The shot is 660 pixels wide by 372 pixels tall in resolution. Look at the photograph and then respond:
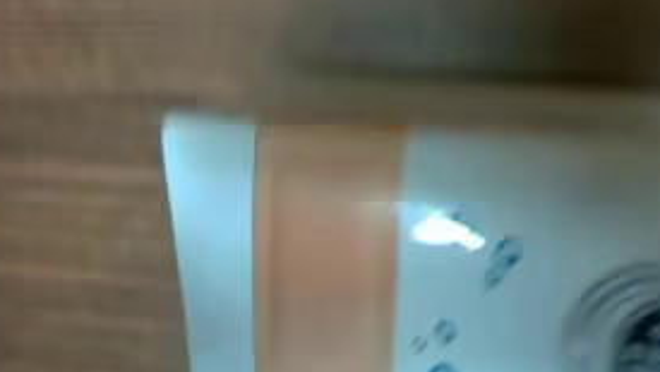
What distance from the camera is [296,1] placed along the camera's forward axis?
0.131m

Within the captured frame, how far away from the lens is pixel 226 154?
0.326 feet

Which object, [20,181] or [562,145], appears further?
[20,181]

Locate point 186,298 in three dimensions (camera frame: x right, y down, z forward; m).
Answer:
(-0.019, 0.015, 0.108)

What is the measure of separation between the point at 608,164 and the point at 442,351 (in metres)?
0.031

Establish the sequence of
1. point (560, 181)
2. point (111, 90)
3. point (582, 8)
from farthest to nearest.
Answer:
1. point (111, 90)
2. point (582, 8)
3. point (560, 181)

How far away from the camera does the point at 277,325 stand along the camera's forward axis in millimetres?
101

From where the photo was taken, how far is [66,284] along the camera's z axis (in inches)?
6.31

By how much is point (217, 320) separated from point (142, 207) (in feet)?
0.167

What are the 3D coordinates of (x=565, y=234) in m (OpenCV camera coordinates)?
(0.028, 0.006, 0.089)

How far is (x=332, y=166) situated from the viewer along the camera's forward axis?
96mm

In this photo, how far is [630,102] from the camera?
0.394 ft

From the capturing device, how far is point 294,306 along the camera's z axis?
0.100 meters

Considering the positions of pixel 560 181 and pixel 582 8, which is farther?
pixel 582 8

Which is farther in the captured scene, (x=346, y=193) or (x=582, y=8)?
(x=582, y=8)

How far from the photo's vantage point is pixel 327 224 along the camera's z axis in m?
0.096

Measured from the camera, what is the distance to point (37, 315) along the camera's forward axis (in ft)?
0.539

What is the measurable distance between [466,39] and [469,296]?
4.9 centimetres

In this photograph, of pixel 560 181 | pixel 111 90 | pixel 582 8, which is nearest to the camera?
pixel 560 181

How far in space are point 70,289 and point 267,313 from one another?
73mm

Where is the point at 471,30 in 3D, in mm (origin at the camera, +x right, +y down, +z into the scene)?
(23, -25, 124)

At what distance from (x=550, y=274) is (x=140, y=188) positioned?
0.279 feet
